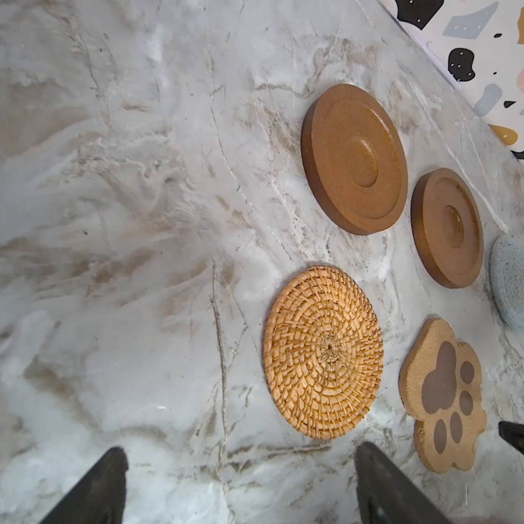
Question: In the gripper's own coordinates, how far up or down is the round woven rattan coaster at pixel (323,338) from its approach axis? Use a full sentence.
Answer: In the gripper's own frame, the vertical correction needed to align with the round woven rattan coaster at pixel (323,338) is 3.5 cm down.

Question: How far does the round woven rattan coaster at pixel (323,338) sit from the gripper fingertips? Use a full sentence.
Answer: Measured from the fingertips, the round woven rattan coaster at pixel (323,338) is 12.5 cm away.

